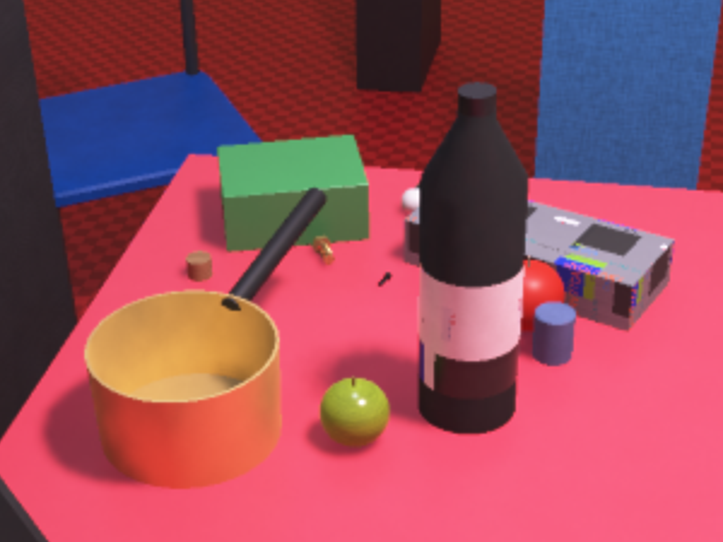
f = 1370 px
[request] what is distance of the pot at [191, 364] to the camera
(A) 2.6 ft (B) 1.0 ft (C) 4.2 ft (D) 1.6 ft
[reply] C
[request] Does pixel [668, 169] or the cylinder at [553, 333] sit farther from the camera?
(A) the cylinder at [553, 333] (B) pixel [668, 169]
[reply] B
[request] Need the farther of pixel [550, 280] and the bottle at [471, 271] from the camera.
(A) pixel [550, 280] (B) the bottle at [471, 271]
[reply] A
[request] the camera and pixel [136, 326] less than 6 ft apart?
(A) Yes (B) No
[reply] A
[request] Please compute the straight-line distance between the pot at [191, 364] and pixel [550, 280].
(A) 0.3 ft (B) 1.2 ft (C) 0.6 ft (D) 2.2 ft
[reply] B
[request] Does pixel [10, 468] lie beyond 3 ft of the camera?
(A) Yes (B) No
[reply] A
